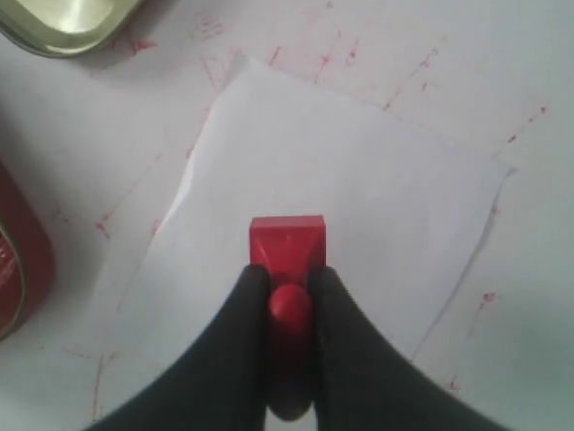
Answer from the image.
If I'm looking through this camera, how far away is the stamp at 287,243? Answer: 116 millimeters.
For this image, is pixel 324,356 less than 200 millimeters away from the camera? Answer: Yes.
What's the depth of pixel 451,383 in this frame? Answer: 189 millimeters.
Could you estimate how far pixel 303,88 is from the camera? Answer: 181 millimeters.
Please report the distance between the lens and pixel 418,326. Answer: 187 millimeters.
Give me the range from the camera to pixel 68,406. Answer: 196 millimeters.
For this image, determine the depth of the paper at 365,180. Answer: 183 millimeters.
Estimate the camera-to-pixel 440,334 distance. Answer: 188 millimeters.
